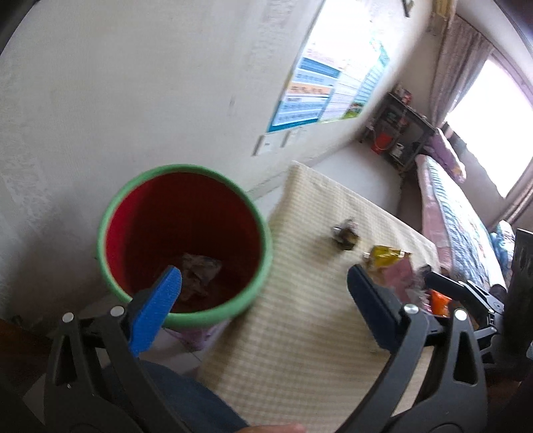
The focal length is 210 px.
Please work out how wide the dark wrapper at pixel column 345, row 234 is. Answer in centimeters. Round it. Approx. 4 cm
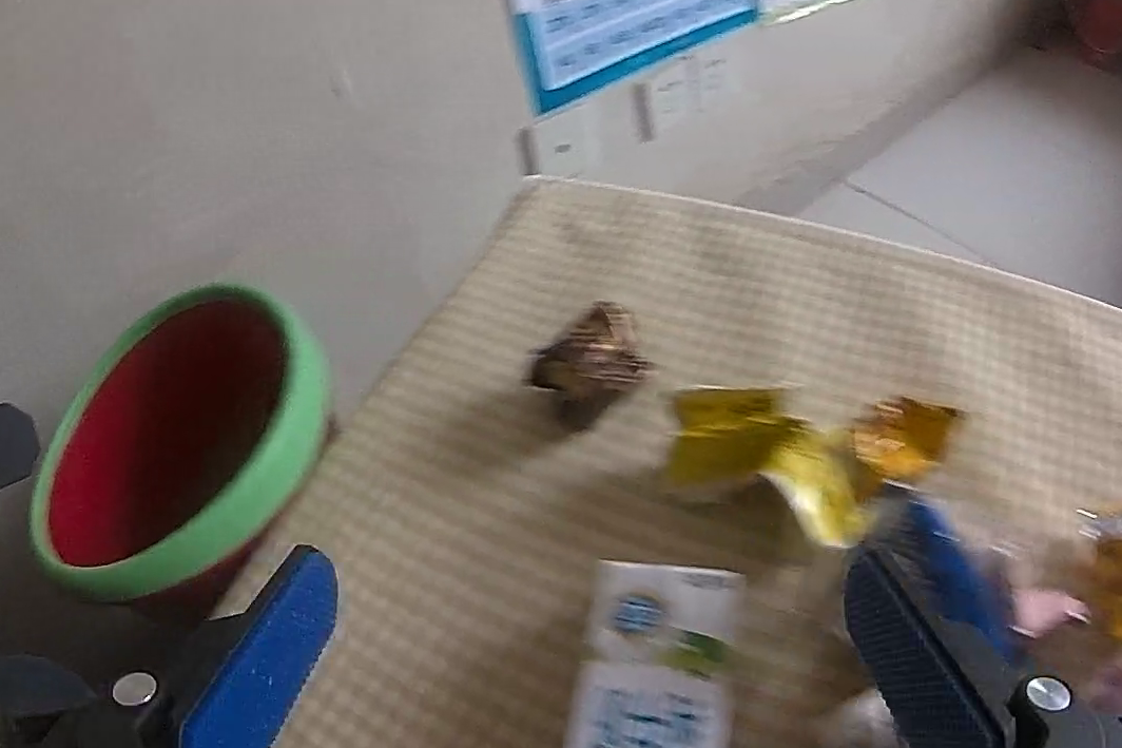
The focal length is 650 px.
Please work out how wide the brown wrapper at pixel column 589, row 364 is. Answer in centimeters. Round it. Approx. 5 cm
